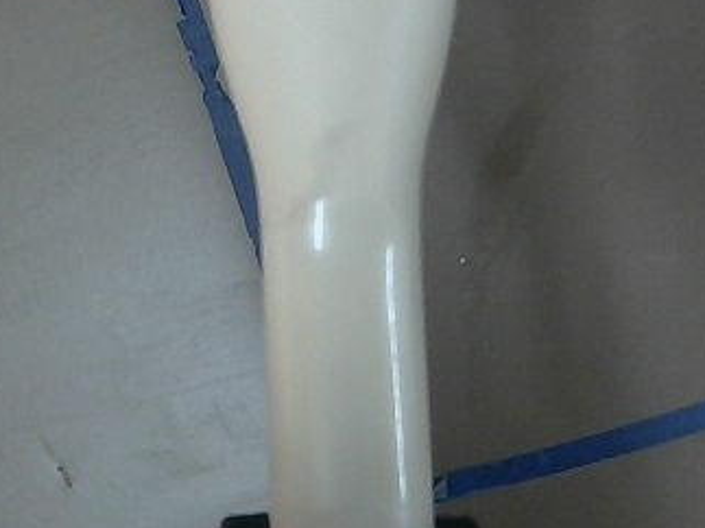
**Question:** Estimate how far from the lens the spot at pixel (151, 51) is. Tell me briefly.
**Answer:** In camera coordinates, the spot at pixel (151, 51) has a depth of 35.6 cm.

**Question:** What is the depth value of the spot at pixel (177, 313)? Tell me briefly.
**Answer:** Along the camera's viewing axis, the spot at pixel (177, 313) is 37.2 cm out.

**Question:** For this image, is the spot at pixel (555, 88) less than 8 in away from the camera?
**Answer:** no

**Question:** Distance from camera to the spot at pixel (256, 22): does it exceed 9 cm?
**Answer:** yes

